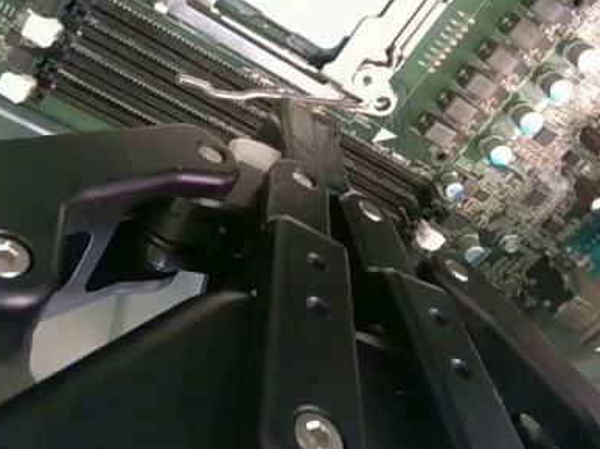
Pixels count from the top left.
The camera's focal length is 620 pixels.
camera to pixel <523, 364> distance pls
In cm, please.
10.8

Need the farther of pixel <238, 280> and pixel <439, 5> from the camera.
pixel <439, 5>

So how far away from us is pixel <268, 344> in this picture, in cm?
7.7

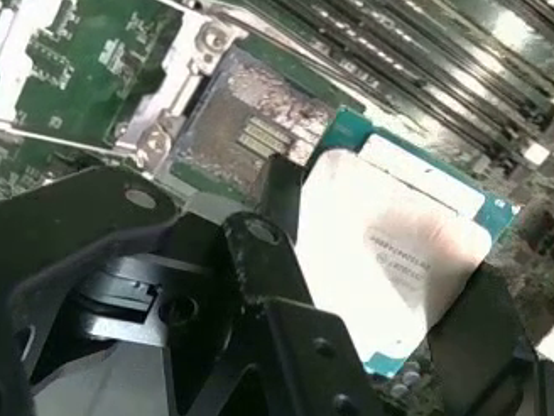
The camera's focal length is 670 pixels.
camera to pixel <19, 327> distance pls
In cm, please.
8.5

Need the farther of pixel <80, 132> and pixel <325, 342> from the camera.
pixel <80, 132>

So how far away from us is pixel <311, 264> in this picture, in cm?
14.8

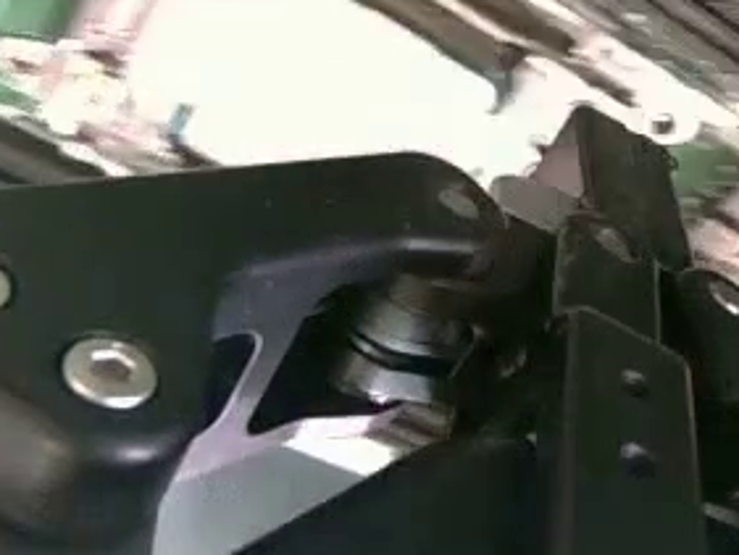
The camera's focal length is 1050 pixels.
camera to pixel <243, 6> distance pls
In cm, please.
16.1

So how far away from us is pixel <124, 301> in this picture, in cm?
8.4

